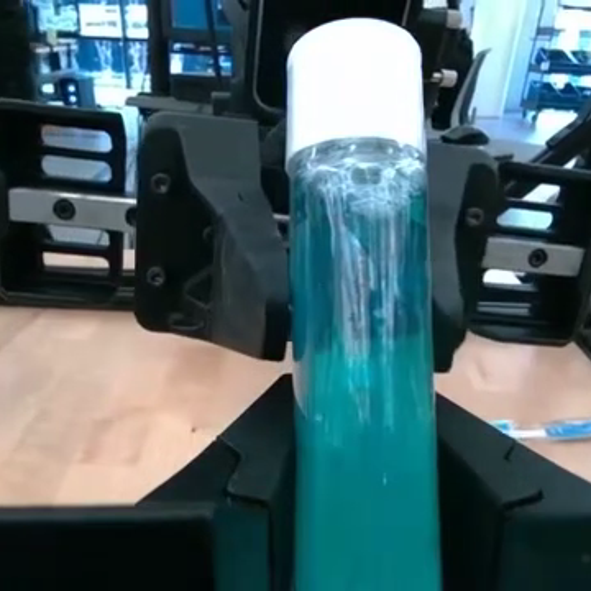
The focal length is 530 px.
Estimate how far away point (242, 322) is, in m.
0.09
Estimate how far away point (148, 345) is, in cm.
52.9
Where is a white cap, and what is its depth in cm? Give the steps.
Location: (355, 76)
Edges: (287, 92), (420, 84)
Size in pixels = √((420 - 287)² + (92 - 84)²) = 133 px
Actual size ≈ 2.2 cm
Distance = focal length × actual size / size in pixels = 530 × 2.2 / 133 = 8.8 cm
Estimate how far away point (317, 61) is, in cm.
8.9
